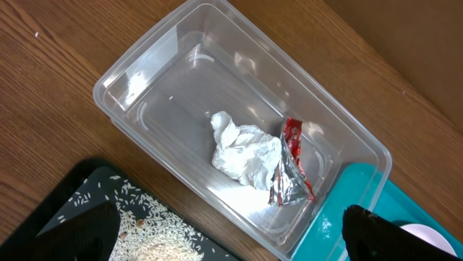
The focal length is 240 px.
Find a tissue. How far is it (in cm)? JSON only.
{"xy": [248, 148], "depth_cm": 31.5}
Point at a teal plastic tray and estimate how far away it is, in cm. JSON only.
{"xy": [322, 246], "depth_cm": 35.9}
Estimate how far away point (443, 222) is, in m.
0.424
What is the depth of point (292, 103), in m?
0.352
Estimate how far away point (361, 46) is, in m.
0.448
